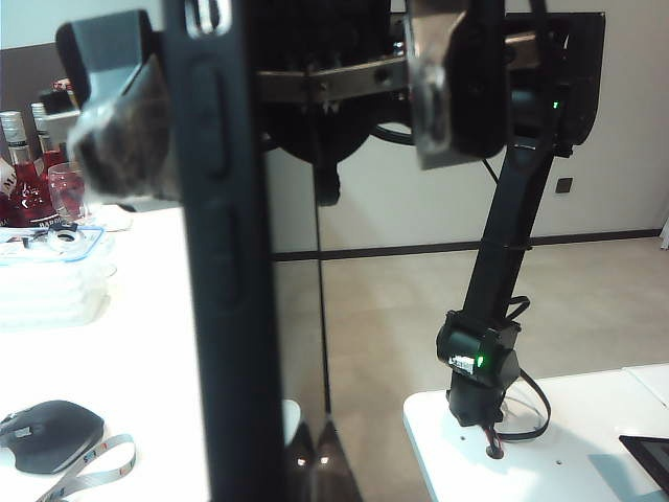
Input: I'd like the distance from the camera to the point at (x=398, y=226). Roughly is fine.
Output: 258 cm
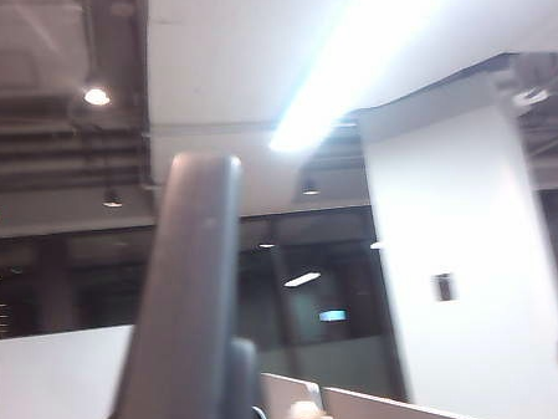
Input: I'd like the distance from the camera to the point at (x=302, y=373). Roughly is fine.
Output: 488 cm
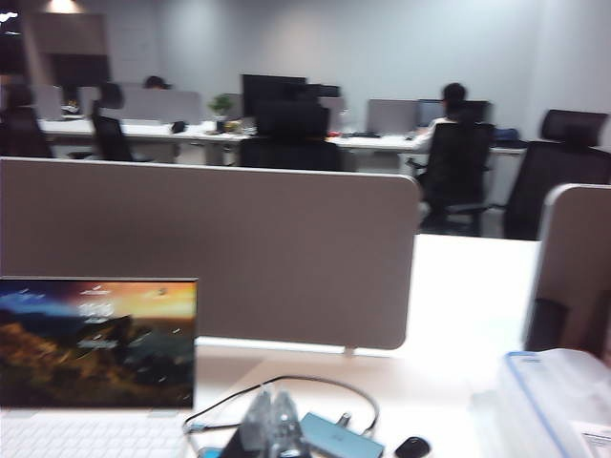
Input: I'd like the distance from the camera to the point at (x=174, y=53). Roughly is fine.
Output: 466 cm
